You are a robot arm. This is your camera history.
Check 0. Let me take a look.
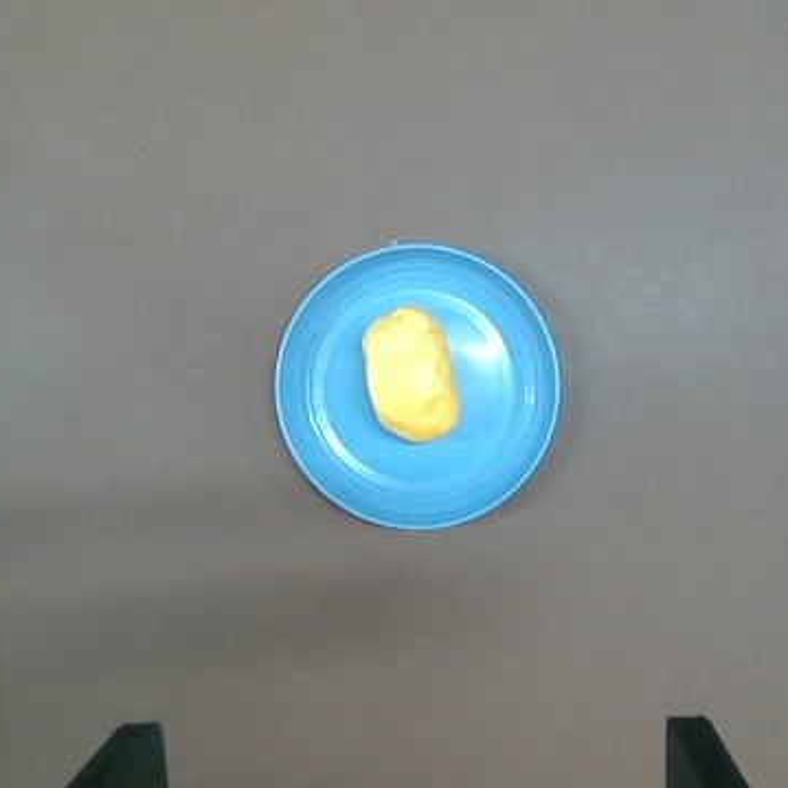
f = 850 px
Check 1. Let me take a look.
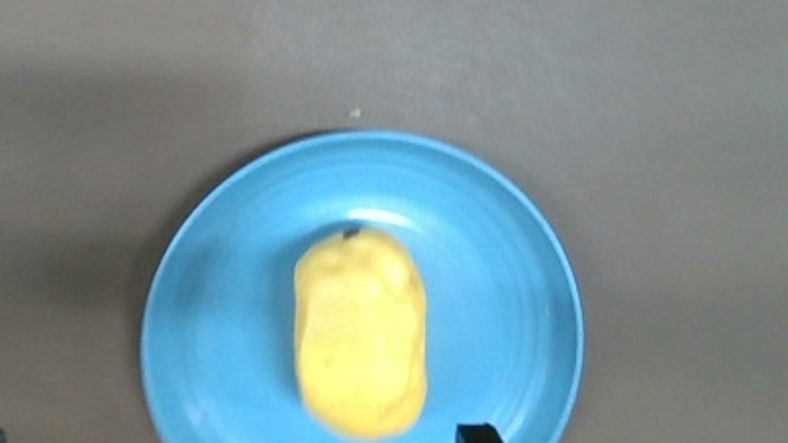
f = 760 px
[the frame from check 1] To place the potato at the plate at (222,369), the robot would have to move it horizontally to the left in the image.
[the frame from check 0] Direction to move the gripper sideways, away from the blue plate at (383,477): right.
